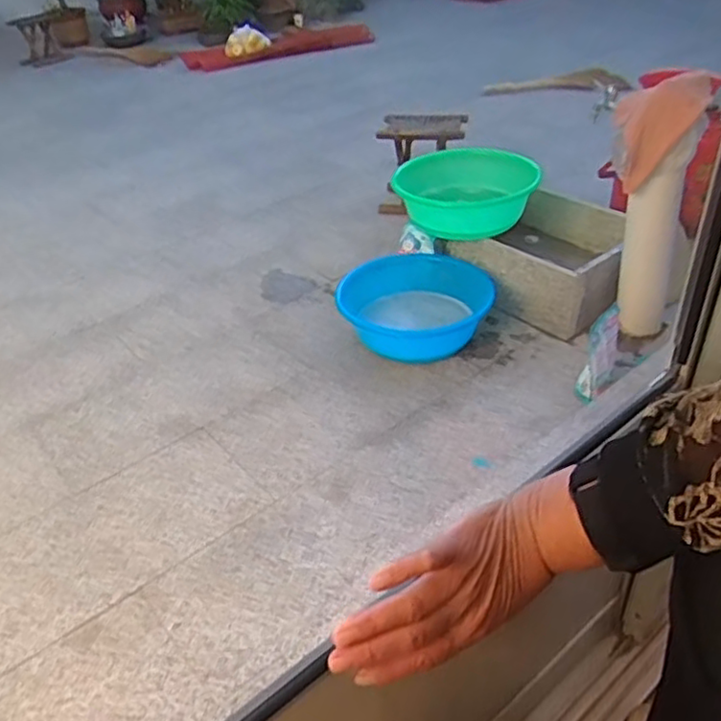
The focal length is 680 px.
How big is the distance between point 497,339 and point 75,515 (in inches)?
40.29

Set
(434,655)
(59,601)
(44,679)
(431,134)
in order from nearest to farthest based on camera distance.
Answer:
(434,655) < (44,679) < (59,601) < (431,134)

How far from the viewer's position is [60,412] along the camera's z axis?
1.559 metres

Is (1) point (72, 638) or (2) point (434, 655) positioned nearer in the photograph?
(2) point (434, 655)

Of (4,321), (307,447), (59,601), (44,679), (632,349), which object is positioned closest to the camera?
(44,679)

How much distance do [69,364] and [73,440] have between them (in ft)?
0.950

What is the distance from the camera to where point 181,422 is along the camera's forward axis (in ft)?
4.947

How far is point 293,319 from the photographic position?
1.810 metres

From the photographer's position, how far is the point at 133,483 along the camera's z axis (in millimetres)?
1356

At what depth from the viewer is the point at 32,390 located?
1625mm

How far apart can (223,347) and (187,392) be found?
0.183 m

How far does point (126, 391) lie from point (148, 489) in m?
0.351

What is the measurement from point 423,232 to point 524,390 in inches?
21.16

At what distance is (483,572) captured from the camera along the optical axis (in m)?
0.445

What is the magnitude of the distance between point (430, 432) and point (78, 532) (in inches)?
28.15

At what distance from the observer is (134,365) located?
5.526 ft

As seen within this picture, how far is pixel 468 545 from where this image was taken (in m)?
0.444

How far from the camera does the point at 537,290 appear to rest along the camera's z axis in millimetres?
1634

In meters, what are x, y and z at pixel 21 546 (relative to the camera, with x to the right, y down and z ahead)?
(-0.626, 0.342, 1.249)

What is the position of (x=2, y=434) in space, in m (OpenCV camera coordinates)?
(-0.802, 0.166, 1.515)

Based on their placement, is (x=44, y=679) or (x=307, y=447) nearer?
(x=44, y=679)

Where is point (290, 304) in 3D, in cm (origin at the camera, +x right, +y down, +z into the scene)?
(-19.2, -15.5, 187.4)

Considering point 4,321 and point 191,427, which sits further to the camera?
point 4,321
